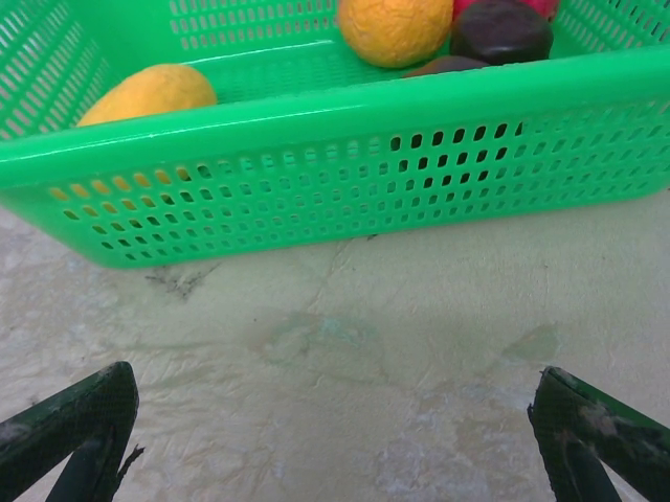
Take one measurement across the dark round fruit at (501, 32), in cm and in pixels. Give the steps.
Physical size ≈ 5.2 cm
Edges: (452, 32), (552, 32)
Apparent size = 552 - 452 = 100 px
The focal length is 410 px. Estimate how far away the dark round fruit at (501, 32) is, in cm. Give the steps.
Depth = focal length × physical size / apparent size = 410 × 5.2 / 100 = 21.3 cm
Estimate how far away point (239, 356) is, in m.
0.171
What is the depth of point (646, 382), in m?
0.150
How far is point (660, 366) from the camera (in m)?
0.154
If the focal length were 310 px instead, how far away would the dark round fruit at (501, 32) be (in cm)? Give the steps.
Depth = focal length × physical size / apparent size = 310 × 5.2 / 100 = 16.1 cm
